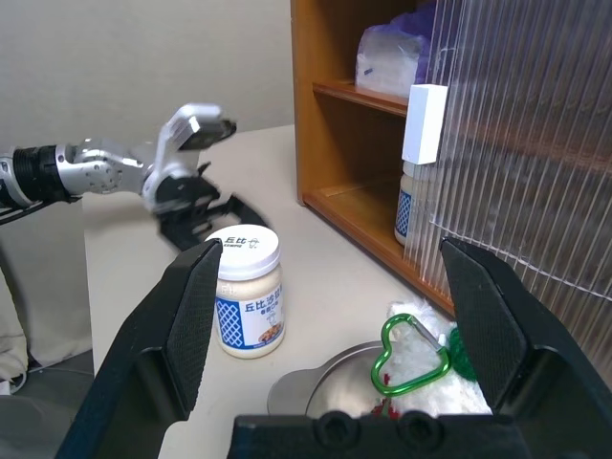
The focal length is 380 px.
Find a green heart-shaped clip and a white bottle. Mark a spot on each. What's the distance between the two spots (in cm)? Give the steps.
Green heart-shaped clip: at (389, 391), depth: about 19.7 cm
White bottle: at (250, 317), depth: about 28.0 cm
Gap across the image: about 8.6 cm
Depth gap = 28.0 - 19.7 = 8.3 cm
Distance = sqrt(gap across the image^2 + depth gap^2) = sqrt(8.6^2 + 8.3^2) = 12.0 cm
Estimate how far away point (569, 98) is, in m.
0.211
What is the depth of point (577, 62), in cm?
20.3
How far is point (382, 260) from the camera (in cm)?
40.1
